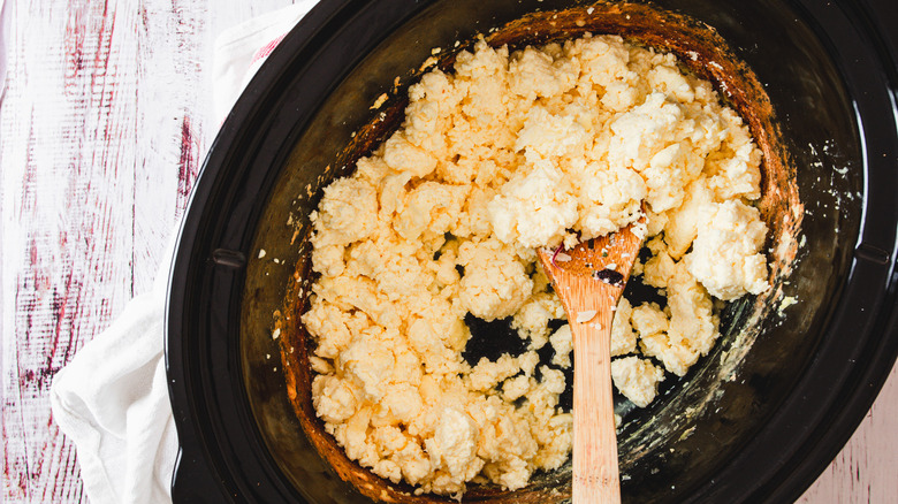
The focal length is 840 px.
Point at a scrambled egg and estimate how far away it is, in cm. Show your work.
Location: (482, 253)
Edges: (327, 429), (707, 84)
Apparent span = sqrt((707 - 327)**2 + (429 - 84)**2) = 513 px
Actual span ~ 24.0 cm
Depth = focal length * actual span / apparent span = 840 * 24.0 / 513 = 39.3 cm
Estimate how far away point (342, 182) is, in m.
0.391
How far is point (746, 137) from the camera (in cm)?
40.4
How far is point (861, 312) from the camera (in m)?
0.352
